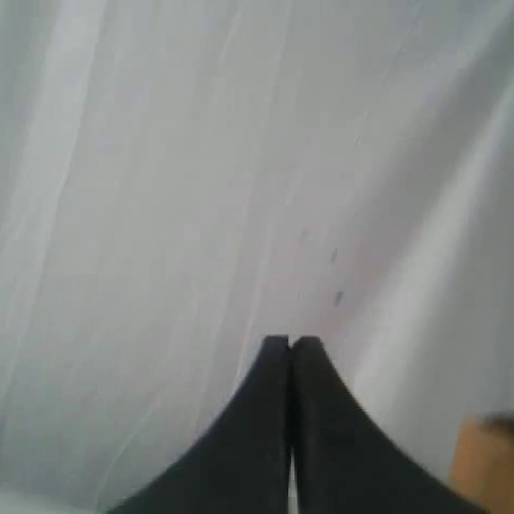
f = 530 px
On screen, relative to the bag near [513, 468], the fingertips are higher.
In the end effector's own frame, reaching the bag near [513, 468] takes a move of 182 mm right, 254 mm down and 232 mm forward.
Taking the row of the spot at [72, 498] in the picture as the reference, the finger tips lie above it.
